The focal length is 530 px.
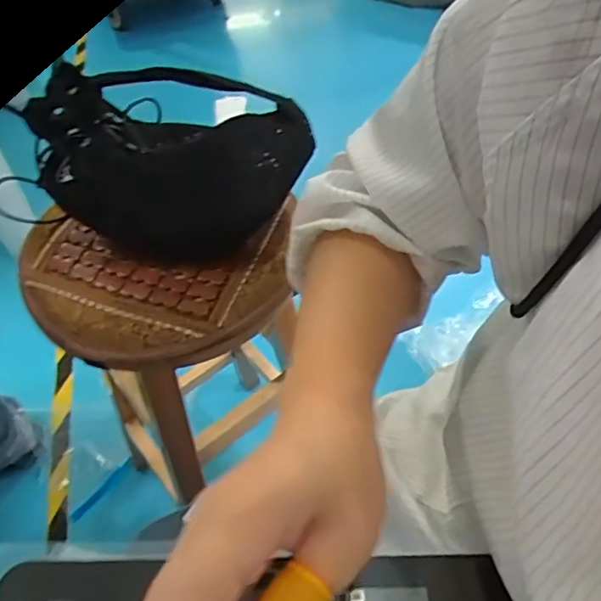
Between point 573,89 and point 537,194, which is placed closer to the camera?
point 573,89

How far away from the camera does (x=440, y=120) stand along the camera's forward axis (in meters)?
0.269

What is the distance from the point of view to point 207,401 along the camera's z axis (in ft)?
3.869

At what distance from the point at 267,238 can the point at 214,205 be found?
2.53 inches

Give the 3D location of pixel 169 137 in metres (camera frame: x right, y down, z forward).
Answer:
(-0.120, -0.149, 0.490)

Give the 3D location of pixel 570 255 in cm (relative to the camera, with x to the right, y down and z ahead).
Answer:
(11.0, -1.8, 21.8)

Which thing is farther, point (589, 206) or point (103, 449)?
point (103, 449)

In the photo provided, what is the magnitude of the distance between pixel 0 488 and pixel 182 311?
873 mm

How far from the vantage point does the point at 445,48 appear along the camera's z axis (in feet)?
0.866

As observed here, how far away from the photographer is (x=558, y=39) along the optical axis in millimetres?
174

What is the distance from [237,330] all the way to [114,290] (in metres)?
0.126

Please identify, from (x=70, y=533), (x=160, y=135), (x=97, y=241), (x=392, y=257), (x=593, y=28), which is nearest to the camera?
(x=593, y=28)

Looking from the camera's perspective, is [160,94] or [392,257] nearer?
[392,257]

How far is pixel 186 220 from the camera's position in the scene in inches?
19.76

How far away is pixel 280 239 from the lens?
0.533 meters

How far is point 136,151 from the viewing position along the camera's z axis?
47.2 centimetres

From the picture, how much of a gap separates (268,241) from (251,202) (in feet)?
0.147

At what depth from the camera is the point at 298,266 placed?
34.8cm

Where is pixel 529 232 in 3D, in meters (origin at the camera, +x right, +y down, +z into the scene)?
(0.095, -0.028, 0.222)

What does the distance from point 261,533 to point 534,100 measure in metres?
0.174

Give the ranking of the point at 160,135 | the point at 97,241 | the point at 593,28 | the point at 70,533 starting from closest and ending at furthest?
the point at 593,28
the point at 160,135
the point at 97,241
the point at 70,533

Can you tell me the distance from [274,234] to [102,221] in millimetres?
166

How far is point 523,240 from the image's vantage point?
8.99 inches
